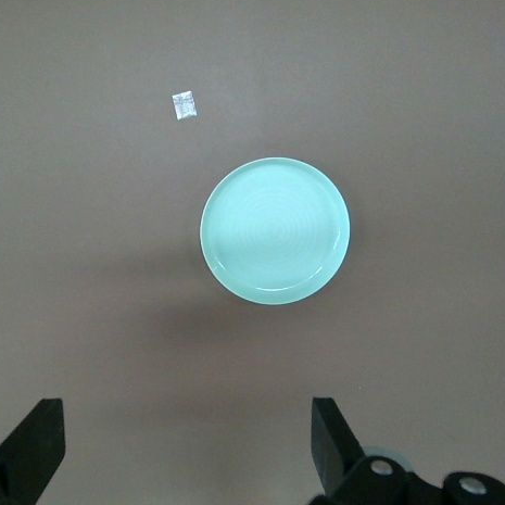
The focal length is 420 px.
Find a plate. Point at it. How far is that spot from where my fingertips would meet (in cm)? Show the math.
Where the fingertips would meet: pixel (188, 408), depth ≈ 16.4 cm
Plate: pixel (275, 217), depth ≈ 53.0 cm
Ahead = object depth - fingertip depth = 53.0 - 16.4 = 36.6 cm
Right of the fingertips ≈ 8.6 cm
Down from the fingertips ≈ -10.2 cm
Straight-line distance = √(ahead² + right² + down²) = √(36.6² + 8.6² + (-10.2)²) = 39.0 cm
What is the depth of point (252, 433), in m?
0.59
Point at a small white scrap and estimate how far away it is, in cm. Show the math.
Position in the image: (184, 102)
Edge pixels: (181, 92), (186, 118)
Apparent size = √((186 - 181)² + (118 - 92)²) = 26 px
Actual size ≈ 3.0 cm
Depth = focal length · actual size / apparent size = 420 · 3.0 / 26 = 48.5 cm
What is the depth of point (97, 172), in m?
0.52
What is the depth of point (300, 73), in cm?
49.5
